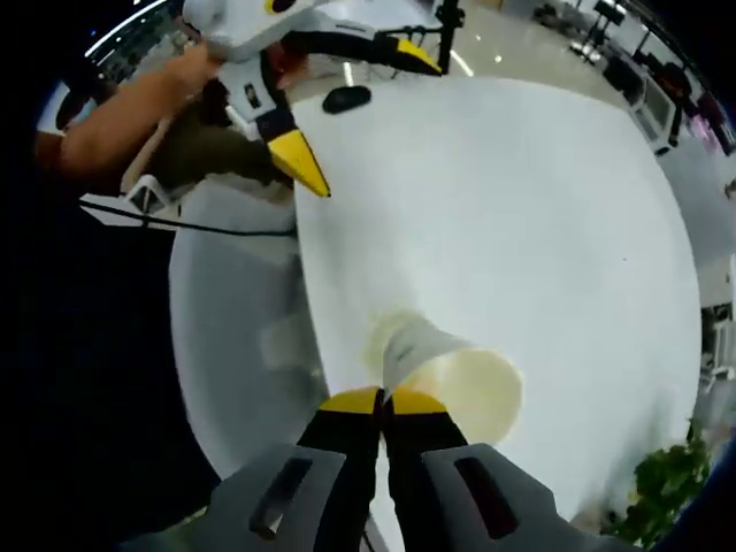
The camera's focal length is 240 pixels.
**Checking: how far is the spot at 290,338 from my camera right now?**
12.8 in.

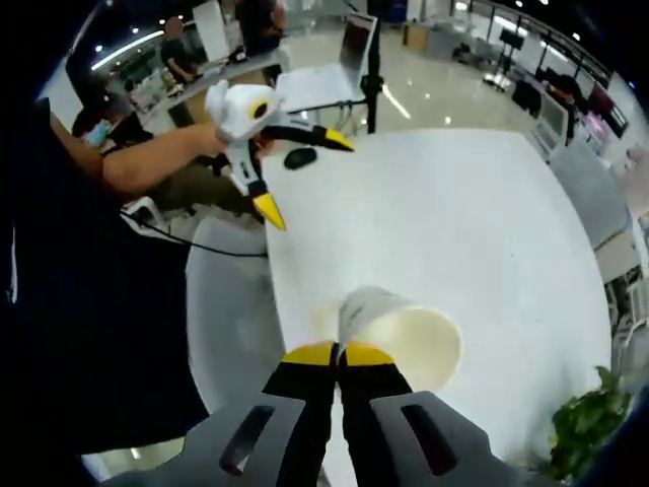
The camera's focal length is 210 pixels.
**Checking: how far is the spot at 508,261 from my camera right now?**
16.5 in.

